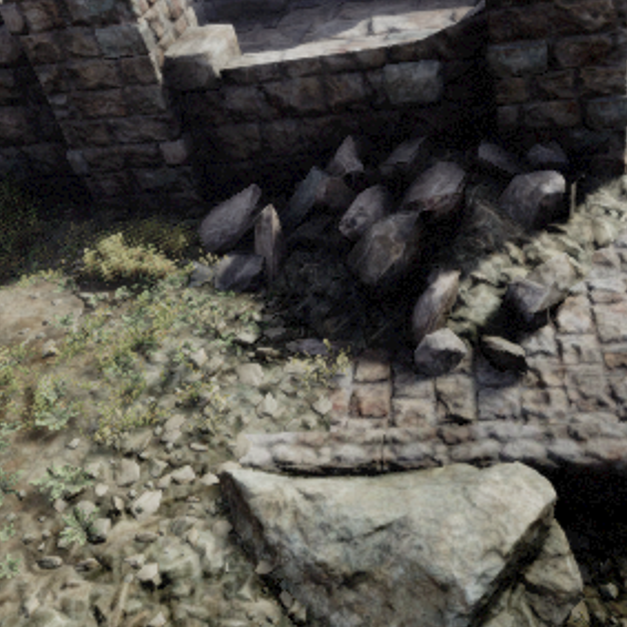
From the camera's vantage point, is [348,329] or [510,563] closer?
[510,563]

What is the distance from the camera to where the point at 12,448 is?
5.72 m

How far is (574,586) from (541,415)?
1.24 metres

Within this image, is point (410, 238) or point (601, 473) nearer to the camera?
point (601, 473)

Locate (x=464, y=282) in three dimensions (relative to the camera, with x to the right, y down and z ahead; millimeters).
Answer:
(1337, -296, 6132)

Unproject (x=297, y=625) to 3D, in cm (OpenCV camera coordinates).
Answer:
(-6, 179, 452)

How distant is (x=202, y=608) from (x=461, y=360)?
2.58 meters

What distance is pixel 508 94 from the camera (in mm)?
6693

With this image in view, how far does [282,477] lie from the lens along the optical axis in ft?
16.6

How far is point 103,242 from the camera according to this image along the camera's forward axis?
7350 millimetres

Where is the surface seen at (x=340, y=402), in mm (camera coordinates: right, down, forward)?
(238, 660, 5774)

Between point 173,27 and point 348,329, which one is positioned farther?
point 173,27

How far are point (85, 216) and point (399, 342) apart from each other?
14.1 feet

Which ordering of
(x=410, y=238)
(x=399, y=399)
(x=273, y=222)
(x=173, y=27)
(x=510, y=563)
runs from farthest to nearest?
(x=173, y=27) > (x=273, y=222) > (x=410, y=238) > (x=399, y=399) > (x=510, y=563)

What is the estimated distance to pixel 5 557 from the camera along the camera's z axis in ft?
16.3

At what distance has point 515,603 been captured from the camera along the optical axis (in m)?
4.37

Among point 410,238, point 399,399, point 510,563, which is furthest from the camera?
point 410,238

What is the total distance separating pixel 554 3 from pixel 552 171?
155 centimetres

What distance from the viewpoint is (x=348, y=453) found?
5267mm

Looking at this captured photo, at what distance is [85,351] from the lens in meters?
6.45

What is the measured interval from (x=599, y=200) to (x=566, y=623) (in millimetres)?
4025

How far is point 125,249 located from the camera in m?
7.44

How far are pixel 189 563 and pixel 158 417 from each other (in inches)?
51.1
